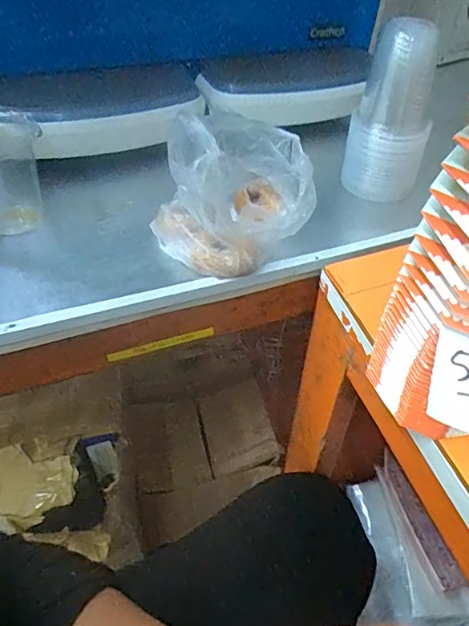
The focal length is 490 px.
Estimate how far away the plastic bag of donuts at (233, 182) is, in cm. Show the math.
Edges: (222, 109), (222, 279)
Real span ≈ 16.7 cm
Span in pixels = 279 - 109 = 170 px
Depth = focal length × real span / span in pixels = 490 × 16.7 / 170 = 48.1 cm
